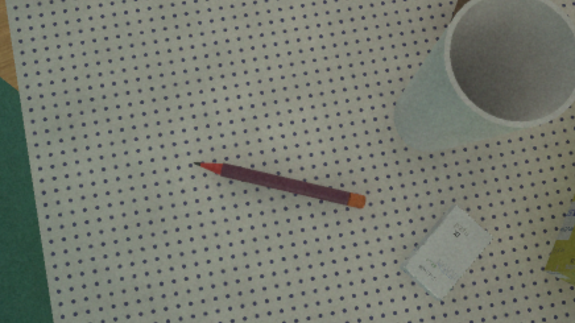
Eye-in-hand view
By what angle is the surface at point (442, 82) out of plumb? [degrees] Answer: 5
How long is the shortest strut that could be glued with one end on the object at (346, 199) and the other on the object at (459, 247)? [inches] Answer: 1.8
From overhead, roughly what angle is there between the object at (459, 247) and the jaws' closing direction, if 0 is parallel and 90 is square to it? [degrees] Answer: 49
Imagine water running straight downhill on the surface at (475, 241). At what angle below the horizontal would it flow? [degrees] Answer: 0
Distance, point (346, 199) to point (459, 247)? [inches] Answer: 3.3
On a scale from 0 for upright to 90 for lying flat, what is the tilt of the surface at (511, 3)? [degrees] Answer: 5
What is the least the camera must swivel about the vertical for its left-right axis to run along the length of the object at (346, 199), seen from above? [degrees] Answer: 12
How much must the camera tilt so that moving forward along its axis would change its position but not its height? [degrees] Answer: 78
